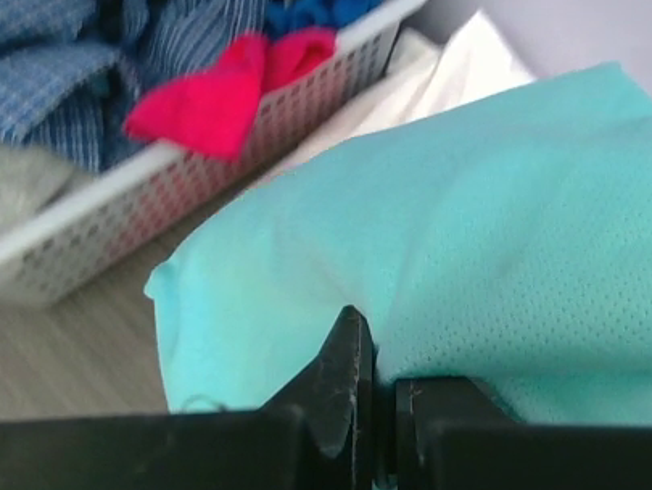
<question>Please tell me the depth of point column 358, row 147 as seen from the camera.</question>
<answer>Roughly 7.9 inches.</answer>
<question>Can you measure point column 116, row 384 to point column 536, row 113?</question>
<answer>Roughly 11.5 inches.</answer>
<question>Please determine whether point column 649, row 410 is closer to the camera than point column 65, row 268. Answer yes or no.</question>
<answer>Yes.</answer>
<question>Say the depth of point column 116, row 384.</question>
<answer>Roughly 14.9 inches.</answer>
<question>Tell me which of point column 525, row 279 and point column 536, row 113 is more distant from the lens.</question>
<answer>Point column 536, row 113.</answer>
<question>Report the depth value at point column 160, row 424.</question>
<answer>Roughly 1.4 inches.</answer>
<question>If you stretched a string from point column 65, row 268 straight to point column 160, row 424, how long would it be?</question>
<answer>Roughly 14.1 inches.</answer>
